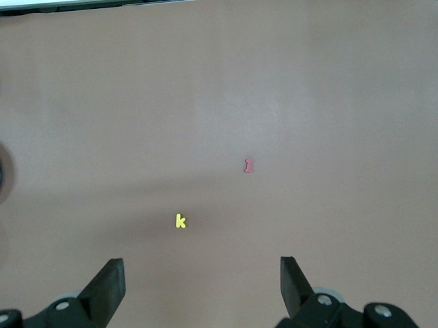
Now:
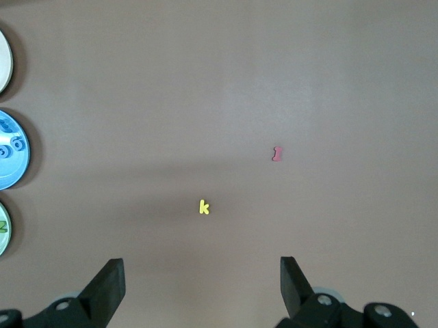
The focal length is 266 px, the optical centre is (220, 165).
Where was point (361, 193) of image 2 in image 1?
[330, 199]
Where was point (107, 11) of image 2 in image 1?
[78, 34]
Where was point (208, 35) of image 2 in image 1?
[177, 56]
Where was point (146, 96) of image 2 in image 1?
[119, 114]
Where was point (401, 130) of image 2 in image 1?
[362, 139]
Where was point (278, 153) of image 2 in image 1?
[249, 165]
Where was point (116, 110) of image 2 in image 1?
[89, 129]
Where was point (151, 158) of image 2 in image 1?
[126, 175]
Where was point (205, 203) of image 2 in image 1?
[181, 217]
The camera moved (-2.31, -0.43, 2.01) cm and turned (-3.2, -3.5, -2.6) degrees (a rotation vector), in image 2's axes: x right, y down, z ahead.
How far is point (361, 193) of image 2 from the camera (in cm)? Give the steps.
Same point in image 1: (330, 199)
Lens distortion: small
With the camera's turn undone = (330, 199) rotated by (3.2, 3.5, 2.6) degrees = (347, 190)
Shift in x = 347 - 361 = -14 px
Pixels from centre = 347 - 220 = 127 px
Depth = (focal length * move right - pixels from centre * move ahead) / shift = (266 * (-2.31) - 127 * 2.01) / (-14) = (-614.46 - 255.27) / (-14) = -869.73 / (-14) = 62.1 cm
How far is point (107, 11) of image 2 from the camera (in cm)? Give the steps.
Same point in image 1: (78, 34)
Lens distortion: small
With the camera's turn undone = (78, 34) rotated by (3.2, 3.5, 2.6) degrees = (101, 13)
Shift in x = 101 - 107 = -6 px, too small to triangulate
Depth: about 58.8 cm
